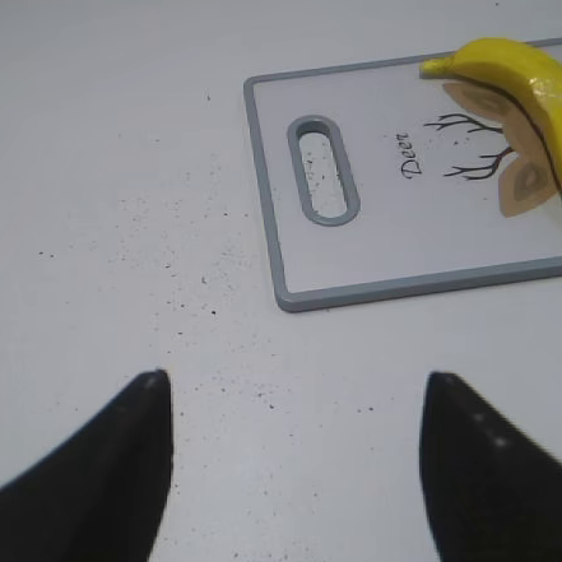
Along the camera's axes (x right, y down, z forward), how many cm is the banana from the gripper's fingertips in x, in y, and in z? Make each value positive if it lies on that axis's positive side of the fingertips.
(16.5, -16.6, 33.4)
